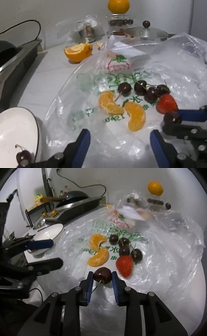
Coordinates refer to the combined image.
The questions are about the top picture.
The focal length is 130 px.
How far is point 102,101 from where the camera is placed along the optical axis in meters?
0.212

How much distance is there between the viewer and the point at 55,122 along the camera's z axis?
19.8 cm

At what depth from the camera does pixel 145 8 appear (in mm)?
598

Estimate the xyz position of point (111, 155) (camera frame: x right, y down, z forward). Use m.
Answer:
(0.009, 0.096, 0.151)

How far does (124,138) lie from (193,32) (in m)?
0.636

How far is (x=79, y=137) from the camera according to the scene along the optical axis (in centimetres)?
9.9

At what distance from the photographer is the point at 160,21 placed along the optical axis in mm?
657

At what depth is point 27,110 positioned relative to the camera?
19.7 centimetres

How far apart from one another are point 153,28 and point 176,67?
252 millimetres

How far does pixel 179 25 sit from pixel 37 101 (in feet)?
2.981

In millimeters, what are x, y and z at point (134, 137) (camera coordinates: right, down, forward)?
(46, 80, 170)

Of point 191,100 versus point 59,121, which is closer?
point 59,121

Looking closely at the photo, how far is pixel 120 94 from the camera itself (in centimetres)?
24.9

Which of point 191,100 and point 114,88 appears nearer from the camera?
point 191,100

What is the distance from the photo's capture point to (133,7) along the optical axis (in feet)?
1.927

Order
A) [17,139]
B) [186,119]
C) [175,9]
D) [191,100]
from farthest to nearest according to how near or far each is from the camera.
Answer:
[175,9] > [191,100] > [17,139] > [186,119]

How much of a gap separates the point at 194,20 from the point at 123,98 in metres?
0.581
